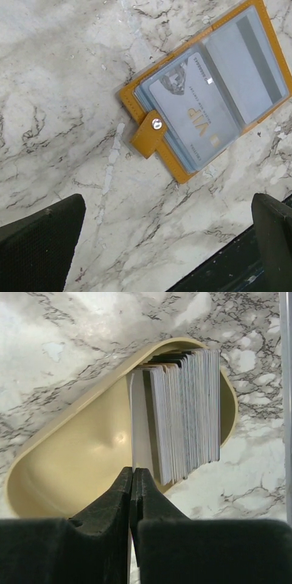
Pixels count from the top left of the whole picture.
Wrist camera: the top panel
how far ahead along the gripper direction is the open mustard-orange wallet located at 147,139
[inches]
3.4

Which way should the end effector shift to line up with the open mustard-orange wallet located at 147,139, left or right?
left

